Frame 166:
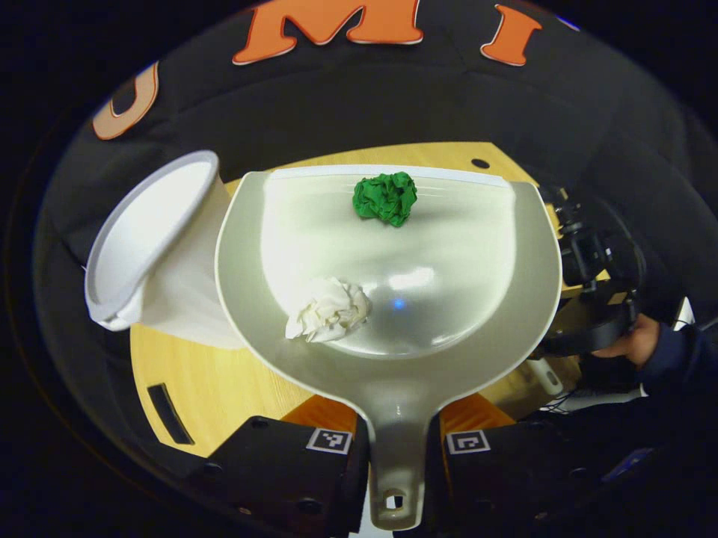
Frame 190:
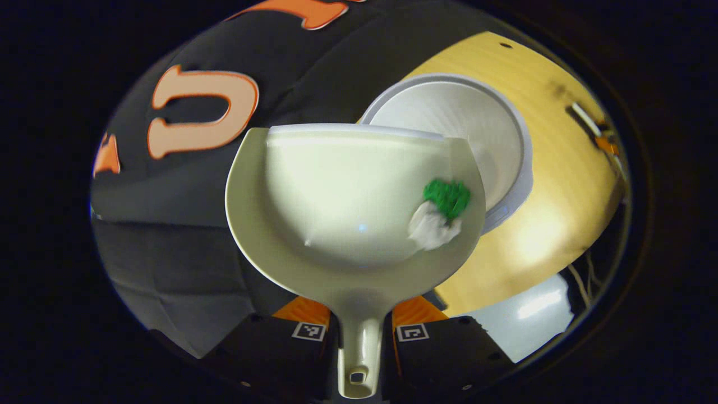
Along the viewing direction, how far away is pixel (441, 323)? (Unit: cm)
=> approximately 6.2 cm
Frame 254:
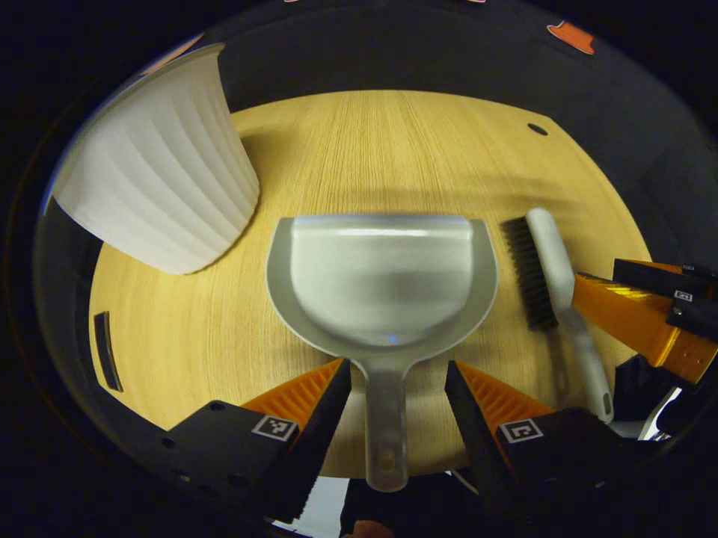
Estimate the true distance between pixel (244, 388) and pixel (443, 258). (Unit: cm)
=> approximately 21.7 cm
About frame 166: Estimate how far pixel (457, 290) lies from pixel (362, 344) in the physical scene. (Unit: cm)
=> approximately 7.4 cm
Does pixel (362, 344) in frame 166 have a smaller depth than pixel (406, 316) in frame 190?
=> no
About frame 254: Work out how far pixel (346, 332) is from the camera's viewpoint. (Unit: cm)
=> approximately 17.4 cm
